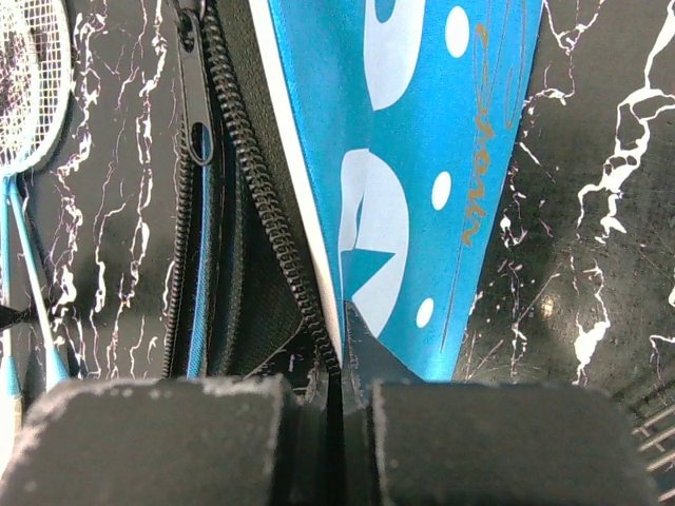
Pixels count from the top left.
Operator: the depth at the point at [142, 266]? (in metres) Just the number.
Robot: 0.391
Operator: At what distance from the camera does the point at [534, 209] appear? (in metres) Just the number.
Robot: 0.251
Operator: Which is the more distant of the point at [550, 310] and the point at [18, 356]?
Robot: point at [18, 356]
Operator: depth from camera for the point at [162, 161]
(in metres) Just the number.
Robot: 0.376
Operator: Any idea how far the point at [40, 361] is from the point at [262, 345]? (in metres) Just the number.
Robot: 0.482
Operator: Give me the depth of the point at [40, 361]. (in metres) Just the number.
Robot: 0.466
Operator: How far into the scene is the point at [262, 345], counting from the camera? (in metres) Just the number.
Robot: 0.118
Operator: What's the spatial distance between the point at [534, 209] and the point at [550, 310]? (in metres) Just the number.
Robot: 0.062
